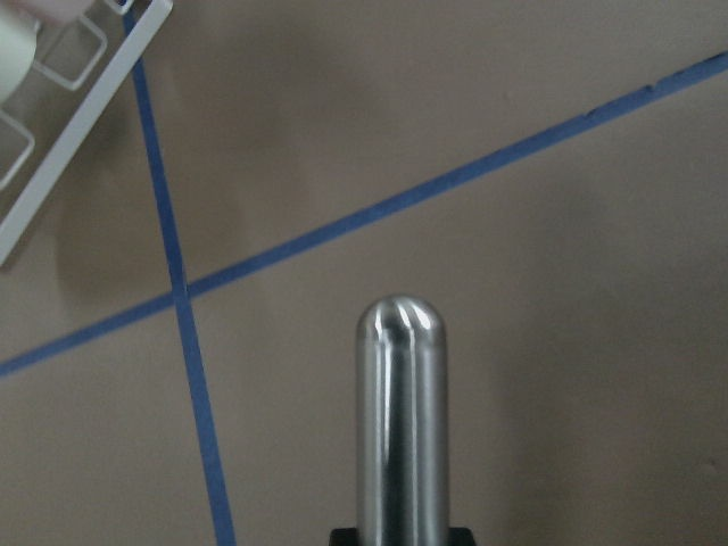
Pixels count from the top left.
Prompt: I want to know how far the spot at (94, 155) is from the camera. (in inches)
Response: Maybe 15.0in.

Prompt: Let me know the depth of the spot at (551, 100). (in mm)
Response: That's 278mm.

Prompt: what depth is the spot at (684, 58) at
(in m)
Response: The camera is 0.262m from the spot at (684, 58).

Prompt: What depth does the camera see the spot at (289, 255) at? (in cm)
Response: I'd say 29.8cm.

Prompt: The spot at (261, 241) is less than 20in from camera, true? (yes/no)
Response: yes

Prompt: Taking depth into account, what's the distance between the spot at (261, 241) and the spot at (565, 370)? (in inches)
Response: 7.0in or so.

